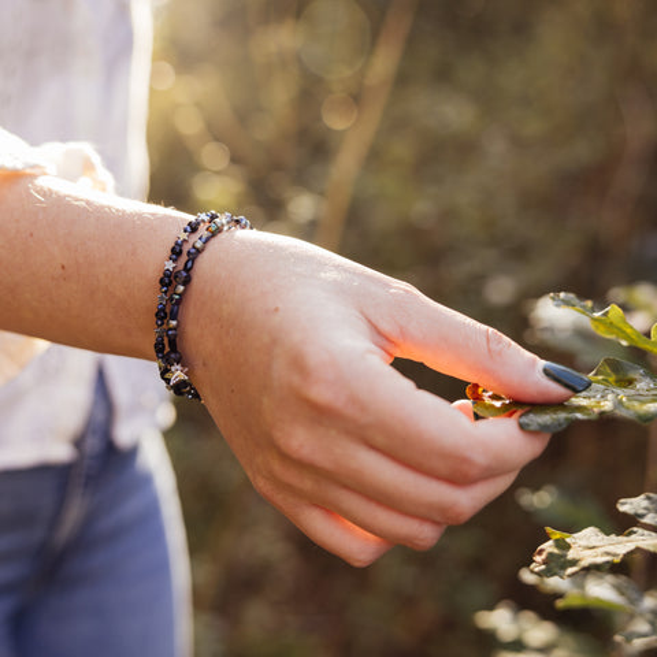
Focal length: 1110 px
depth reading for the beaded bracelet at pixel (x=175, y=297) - 13 inches
